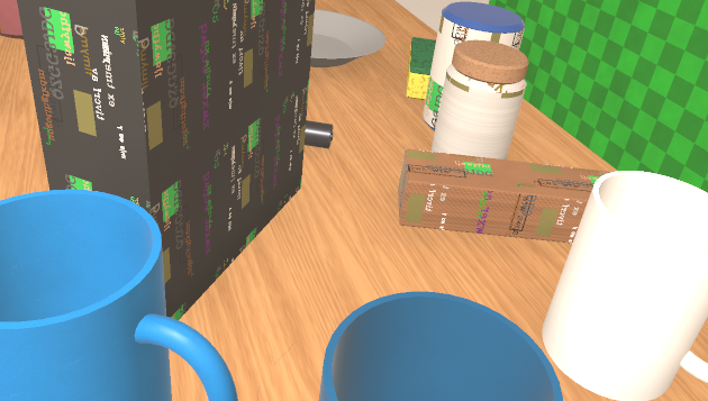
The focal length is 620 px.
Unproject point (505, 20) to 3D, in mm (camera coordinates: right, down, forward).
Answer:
(130, -154, 522)

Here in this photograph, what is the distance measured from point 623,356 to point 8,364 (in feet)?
0.897

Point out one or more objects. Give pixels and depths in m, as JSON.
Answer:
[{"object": "mug", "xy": [653, 290], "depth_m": 0.292}, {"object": "box", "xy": [174, 67], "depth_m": 0.273}]

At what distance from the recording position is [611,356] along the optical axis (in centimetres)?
32.0

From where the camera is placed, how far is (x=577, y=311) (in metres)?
0.327

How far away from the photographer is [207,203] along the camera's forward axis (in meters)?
0.339

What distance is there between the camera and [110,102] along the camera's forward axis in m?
0.266

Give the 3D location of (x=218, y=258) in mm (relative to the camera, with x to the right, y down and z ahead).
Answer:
(-80, 34, 373)

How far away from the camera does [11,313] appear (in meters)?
0.264

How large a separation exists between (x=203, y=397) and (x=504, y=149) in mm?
307

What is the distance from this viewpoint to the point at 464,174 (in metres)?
0.439

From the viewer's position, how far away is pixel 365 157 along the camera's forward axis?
52.2 cm

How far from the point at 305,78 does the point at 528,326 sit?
0.214 m

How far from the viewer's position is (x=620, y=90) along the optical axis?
945 mm
